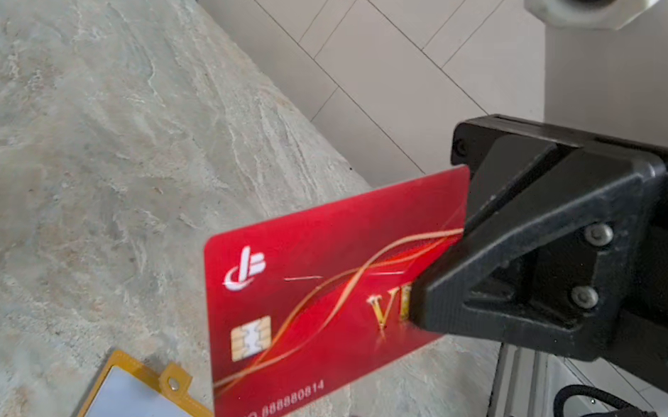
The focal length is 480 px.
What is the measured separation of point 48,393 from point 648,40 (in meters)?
0.356

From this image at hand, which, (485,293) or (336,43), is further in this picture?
(336,43)

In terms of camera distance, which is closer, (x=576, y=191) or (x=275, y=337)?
(x=275, y=337)

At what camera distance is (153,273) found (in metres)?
0.404

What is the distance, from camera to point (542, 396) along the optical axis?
2.120 feet

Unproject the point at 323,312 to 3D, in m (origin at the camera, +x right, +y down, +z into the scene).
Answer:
(-0.004, 0.026, 0.131)

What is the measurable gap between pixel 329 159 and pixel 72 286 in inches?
16.95

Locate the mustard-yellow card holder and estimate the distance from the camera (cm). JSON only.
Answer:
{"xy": [117, 403], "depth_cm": 31.7}

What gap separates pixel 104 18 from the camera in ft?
1.853

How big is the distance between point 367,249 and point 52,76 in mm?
466

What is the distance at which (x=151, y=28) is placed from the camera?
24.43 inches

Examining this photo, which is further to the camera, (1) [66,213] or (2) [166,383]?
(1) [66,213]

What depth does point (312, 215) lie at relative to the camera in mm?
118

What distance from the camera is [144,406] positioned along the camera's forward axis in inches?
12.92

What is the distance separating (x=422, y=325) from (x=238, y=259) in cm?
6.9

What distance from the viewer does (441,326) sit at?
0.157m

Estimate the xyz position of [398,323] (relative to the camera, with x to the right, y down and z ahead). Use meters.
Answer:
(0.018, 0.032, 0.153)

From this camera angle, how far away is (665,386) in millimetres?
182
